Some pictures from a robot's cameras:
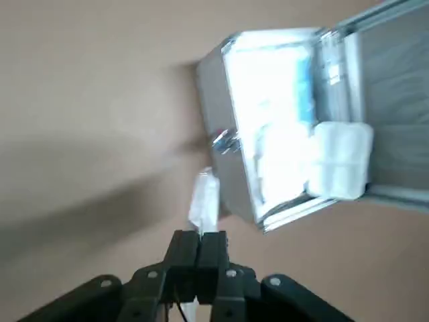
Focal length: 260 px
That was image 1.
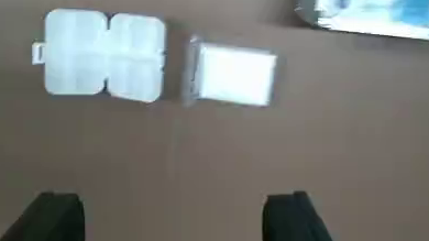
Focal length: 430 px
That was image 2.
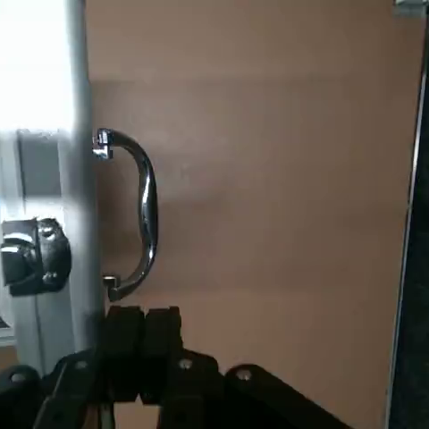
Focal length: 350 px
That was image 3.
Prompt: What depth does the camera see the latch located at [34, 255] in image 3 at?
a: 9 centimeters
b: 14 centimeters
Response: b: 14 centimeters

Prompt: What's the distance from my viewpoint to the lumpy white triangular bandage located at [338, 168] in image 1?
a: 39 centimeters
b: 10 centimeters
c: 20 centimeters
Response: a: 39 centimeters

